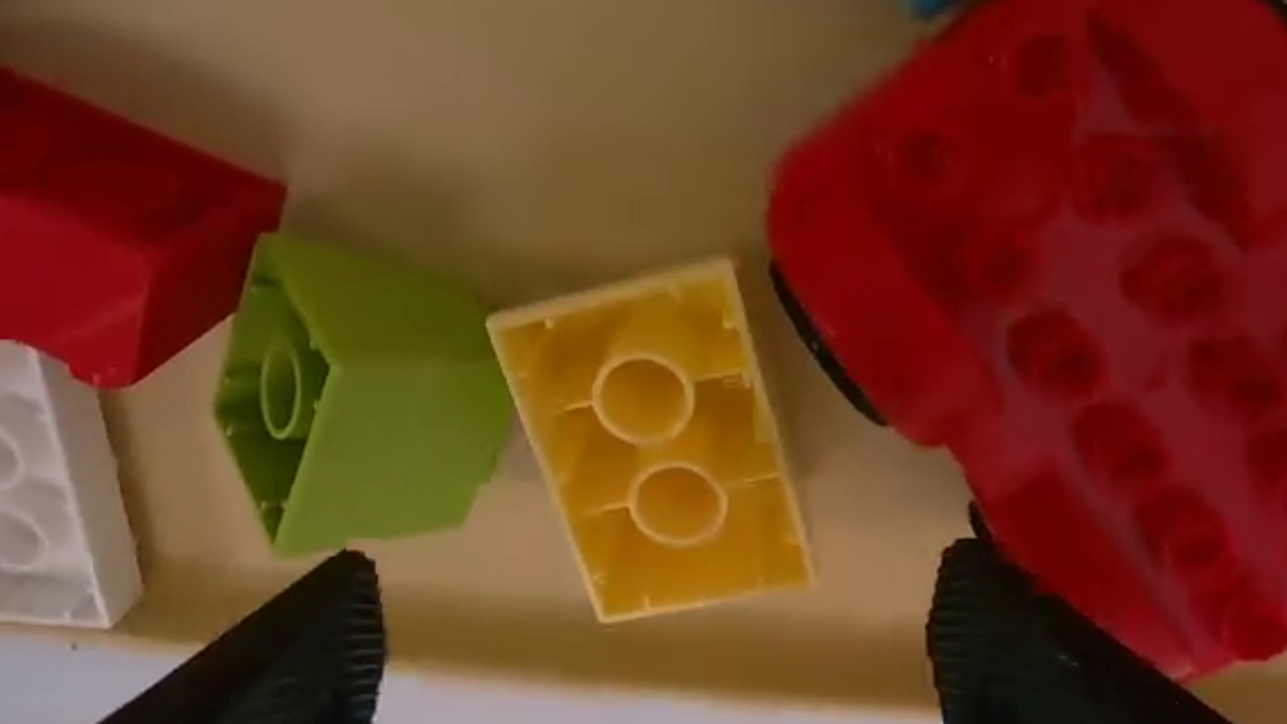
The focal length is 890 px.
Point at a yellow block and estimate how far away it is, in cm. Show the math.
Pixel: (632, 378)
Opposite edges: (545, 478), (772, 416)
Size in pixels = √((772 − 545)² + (478 − 416)²) = 235 px
True size ≈ 3.2 cm
Distance from the camera = focal length × true size ÷ size in pixels = 890 × 3.2 ÷ 235 = 12.1 cm
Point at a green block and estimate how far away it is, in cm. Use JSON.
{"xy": [360, 408], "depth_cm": 11.2}
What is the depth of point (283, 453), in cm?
12.5
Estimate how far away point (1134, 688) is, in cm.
6.3
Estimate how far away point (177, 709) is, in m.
0.061
